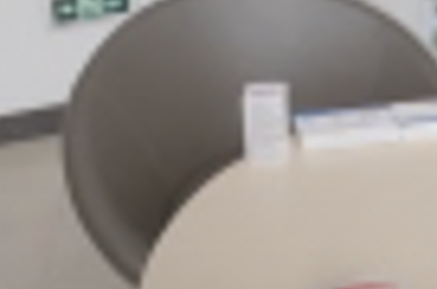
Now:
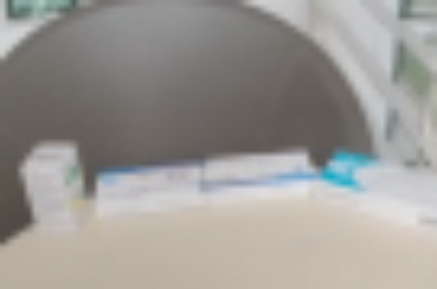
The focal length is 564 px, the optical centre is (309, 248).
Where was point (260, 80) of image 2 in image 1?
[354, 60]
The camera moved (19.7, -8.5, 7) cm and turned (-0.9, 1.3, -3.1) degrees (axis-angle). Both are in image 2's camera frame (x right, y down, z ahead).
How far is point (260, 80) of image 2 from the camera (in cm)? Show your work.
Same point in image 1: (354, 60)
Lens distortion: too large to triangulate
Depth ≈ 113.1 cm
